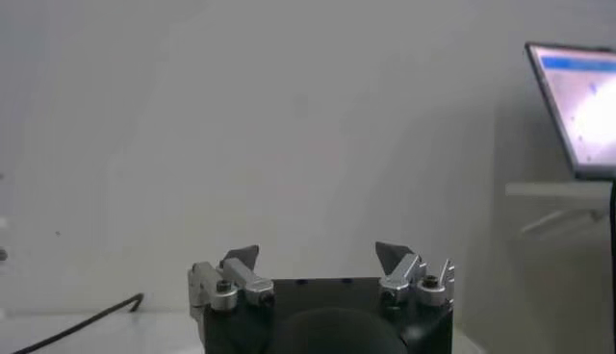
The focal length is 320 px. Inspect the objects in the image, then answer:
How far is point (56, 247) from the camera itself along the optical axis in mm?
507

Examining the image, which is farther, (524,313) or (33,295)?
(524,313)

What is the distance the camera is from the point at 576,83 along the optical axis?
49.3 cm

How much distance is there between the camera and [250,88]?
20.82 inches

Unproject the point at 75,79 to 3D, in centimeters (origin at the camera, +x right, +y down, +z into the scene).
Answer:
(-37.7, -16.6, 50.4)

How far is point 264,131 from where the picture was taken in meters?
0.532

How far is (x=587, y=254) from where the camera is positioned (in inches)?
23.09

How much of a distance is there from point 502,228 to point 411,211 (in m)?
0.176

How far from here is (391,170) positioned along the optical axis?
554mm

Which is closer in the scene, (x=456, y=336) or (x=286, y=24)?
(x=456, y=336)

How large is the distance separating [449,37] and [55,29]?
0.656 metres

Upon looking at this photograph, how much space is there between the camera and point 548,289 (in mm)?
580

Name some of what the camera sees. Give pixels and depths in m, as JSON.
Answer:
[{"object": "laptop screen", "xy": [577, 107], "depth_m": 0.473}]

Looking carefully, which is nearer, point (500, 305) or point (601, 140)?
point (601, 140)

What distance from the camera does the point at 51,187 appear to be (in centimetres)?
50.4

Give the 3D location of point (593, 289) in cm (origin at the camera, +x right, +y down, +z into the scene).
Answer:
(52.9, 19.8, 58.7)

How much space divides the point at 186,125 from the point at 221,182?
0.110 m

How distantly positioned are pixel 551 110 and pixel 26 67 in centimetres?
81.1
